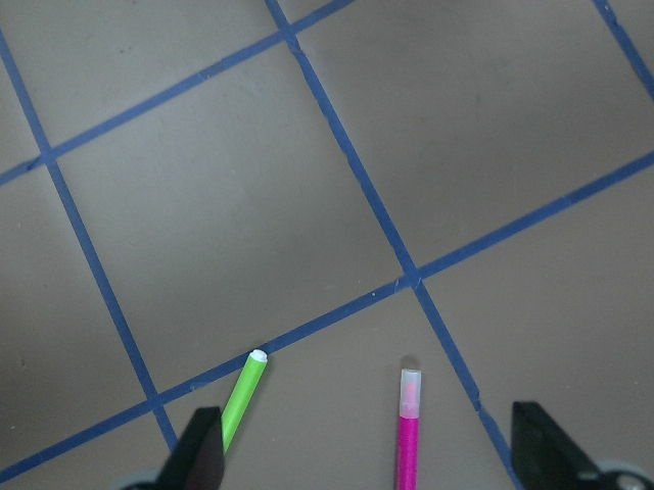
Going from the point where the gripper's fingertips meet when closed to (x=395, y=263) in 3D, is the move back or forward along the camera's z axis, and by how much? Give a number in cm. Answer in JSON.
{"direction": "forward", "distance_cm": 22.9}

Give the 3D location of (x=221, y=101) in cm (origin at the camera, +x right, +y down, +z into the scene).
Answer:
(-9.4, -12.5, 41.3)

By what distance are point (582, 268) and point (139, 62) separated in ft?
1.358

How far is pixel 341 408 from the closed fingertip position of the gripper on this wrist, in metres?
0.238

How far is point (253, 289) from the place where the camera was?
39.9 centimetres

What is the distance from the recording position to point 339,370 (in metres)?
0.388

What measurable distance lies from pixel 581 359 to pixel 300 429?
0.751ft

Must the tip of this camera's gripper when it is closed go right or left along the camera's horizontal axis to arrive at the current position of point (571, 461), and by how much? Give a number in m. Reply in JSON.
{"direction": "right", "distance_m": 0.045}

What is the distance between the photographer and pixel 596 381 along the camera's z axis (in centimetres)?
36.8

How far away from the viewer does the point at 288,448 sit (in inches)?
15.26

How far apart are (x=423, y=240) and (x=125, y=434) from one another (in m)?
0.298

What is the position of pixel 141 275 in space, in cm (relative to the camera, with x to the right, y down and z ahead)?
(-16.1, 2.6, 40.9)

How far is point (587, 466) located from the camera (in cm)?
11.0

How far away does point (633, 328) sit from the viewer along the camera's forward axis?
1.207ft

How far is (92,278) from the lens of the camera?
1.355 feet

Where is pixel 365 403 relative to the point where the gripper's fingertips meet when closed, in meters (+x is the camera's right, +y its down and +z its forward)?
(0.017, 0.071, 0.224)

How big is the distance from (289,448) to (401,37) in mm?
355

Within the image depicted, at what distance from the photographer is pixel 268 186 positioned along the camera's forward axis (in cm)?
40.4

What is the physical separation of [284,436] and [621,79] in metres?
0.399

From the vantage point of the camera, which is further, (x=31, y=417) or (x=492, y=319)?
(x=31, y=417)

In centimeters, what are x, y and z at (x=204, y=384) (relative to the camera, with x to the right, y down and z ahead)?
(-10.4, 11.6, 39.7)

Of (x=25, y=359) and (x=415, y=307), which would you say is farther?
(x=25, y=359)

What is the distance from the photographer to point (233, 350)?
0.397 meters

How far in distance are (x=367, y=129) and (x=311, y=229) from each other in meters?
0.096
